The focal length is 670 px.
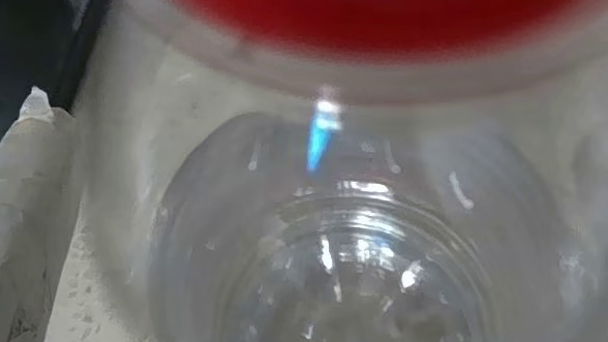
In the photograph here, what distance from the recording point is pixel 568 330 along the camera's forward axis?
0.634 feet

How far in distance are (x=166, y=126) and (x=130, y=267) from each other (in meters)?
0.049

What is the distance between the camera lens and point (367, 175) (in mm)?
203

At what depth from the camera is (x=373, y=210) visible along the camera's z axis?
19.8 cm

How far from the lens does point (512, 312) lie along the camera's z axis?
19.5 cm

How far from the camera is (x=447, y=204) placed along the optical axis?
20.0 cm

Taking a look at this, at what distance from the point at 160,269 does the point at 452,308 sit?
0.090 meters

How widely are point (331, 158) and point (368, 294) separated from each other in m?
0.043

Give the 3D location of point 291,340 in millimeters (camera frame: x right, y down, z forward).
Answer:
(-4, 50, 195)

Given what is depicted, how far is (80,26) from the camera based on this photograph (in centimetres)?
24.9

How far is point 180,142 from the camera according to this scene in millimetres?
216

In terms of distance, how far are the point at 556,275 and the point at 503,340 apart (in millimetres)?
25

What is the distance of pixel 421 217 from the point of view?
198 mm

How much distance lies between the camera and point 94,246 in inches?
8.33

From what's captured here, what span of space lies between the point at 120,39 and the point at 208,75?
40 millimetres

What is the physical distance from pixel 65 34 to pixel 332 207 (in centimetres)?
12.8

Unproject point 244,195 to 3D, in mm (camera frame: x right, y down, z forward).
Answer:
(-19, 8, 202)

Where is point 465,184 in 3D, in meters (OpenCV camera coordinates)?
(0.048, 0.004, 0.202)
